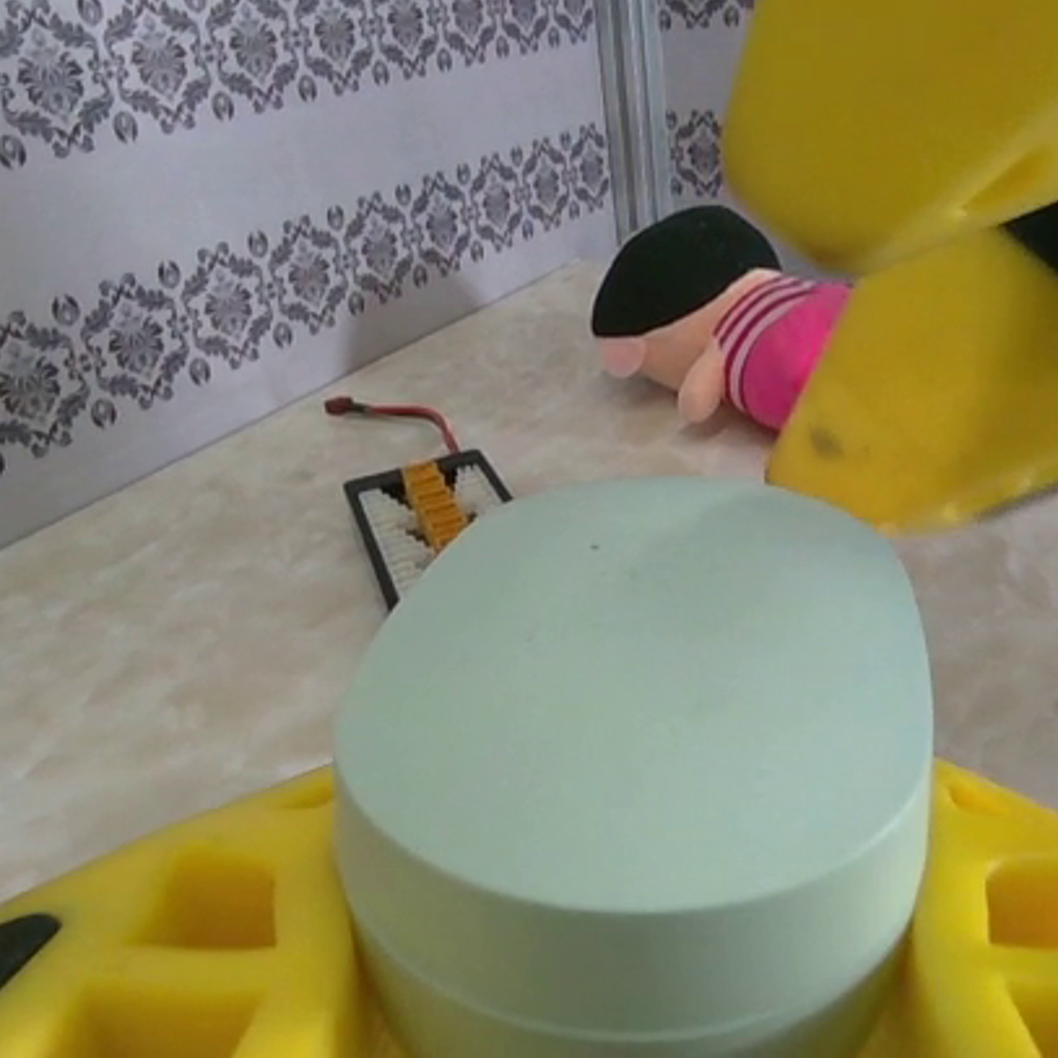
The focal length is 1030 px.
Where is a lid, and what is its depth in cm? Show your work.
Location: (635, 765)
Edges: (336, 755), (929, 755)
Size in pixels = 929 − 336 = 593 px
Physical size ≈ 3.5 cm
Distance = focal length × physical size ÷ size in pixels = 1030 × 3.5 ÷ 593 = 6.1 cm
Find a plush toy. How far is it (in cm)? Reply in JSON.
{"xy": [700, 315], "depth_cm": 53.4}
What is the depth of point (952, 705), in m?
0.336
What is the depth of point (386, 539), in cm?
43.3
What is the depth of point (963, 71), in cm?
6.2
